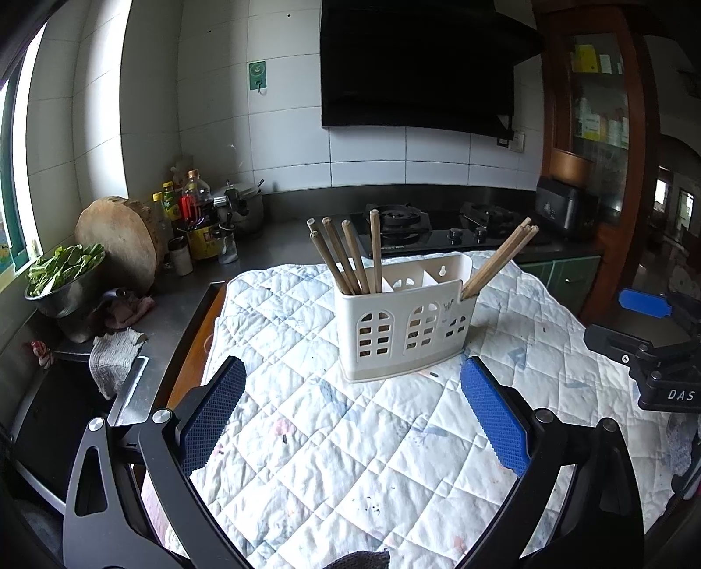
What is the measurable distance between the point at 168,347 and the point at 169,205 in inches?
20.76

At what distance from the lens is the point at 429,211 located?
1167 mm

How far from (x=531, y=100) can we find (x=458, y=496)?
1.652 meters

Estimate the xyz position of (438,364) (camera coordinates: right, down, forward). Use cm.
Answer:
(12.7, 12.1, 37.7)

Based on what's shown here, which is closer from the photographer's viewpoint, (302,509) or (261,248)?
(302,509)

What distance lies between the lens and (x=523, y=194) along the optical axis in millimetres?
1213

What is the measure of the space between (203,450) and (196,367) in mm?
393

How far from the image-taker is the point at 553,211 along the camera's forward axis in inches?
35.97

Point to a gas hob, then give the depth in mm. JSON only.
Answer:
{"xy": [437, 230], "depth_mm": 948}

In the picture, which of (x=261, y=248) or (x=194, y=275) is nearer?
(x=194, y=275)

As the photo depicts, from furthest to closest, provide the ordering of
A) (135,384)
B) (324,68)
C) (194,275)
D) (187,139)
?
(187,139) > (324,68) > (194,275) > (135,384)

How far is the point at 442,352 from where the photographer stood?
37.3 cm

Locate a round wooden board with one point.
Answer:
(118, 243)

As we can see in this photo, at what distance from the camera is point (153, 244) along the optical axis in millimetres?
519

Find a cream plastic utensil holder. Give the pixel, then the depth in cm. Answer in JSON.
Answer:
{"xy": [405, 326], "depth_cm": 31.9}

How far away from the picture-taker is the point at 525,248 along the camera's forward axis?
2.663 ft

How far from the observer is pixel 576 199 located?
2.592ft

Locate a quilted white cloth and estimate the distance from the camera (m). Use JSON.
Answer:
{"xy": [351, 438], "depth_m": 0.279}

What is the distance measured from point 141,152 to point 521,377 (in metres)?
1.145

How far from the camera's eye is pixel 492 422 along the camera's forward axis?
0.077m

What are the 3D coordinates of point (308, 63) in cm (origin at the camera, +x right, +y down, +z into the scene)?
(-18.4, -89.1, 81.5)
